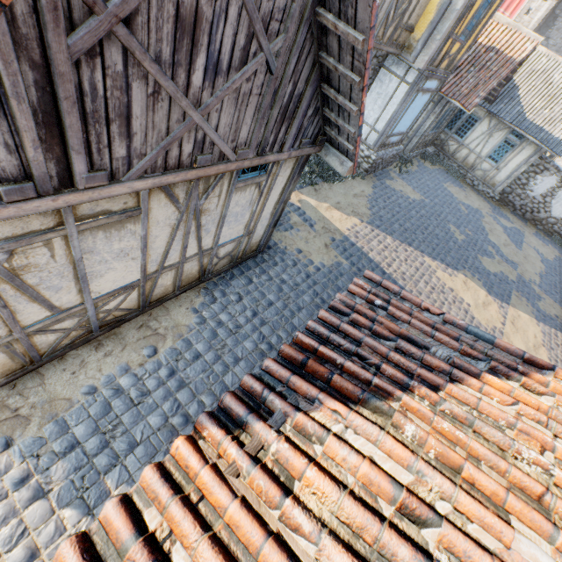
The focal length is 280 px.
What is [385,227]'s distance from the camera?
34.0 feet

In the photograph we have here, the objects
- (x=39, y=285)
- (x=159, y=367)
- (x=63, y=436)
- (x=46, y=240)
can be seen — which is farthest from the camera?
(x=159, y=367)

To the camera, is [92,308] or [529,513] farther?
[92,308]

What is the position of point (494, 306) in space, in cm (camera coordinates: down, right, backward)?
(91, 754, -991)

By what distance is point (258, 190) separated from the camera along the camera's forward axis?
4.95 metres

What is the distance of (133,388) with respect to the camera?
437cm

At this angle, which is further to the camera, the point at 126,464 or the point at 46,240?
the point at 126,464

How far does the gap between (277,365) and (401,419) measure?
89 centimetres

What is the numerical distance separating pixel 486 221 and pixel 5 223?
18343mm

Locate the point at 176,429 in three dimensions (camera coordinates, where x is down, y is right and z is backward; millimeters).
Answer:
(2253, -1589, -4254)

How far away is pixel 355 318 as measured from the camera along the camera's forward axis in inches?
100

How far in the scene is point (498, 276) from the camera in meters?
11.5

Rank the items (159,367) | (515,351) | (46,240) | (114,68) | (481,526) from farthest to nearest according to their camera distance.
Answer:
(159,367)
(46,240)
(515,351)
(114,68)
(481,526)

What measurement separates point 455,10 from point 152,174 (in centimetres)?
1092

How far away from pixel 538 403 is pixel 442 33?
36.8 feet

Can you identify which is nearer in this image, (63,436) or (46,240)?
(46,240)

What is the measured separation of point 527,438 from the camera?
186cm

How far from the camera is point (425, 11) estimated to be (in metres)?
8.62

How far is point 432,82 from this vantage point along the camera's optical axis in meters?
10.8

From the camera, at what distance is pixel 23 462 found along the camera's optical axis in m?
3.47

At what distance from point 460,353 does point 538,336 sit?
1061cm

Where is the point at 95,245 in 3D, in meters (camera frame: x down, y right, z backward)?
(-0.41, -2.14, -3.23)

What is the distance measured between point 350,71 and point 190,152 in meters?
1.92
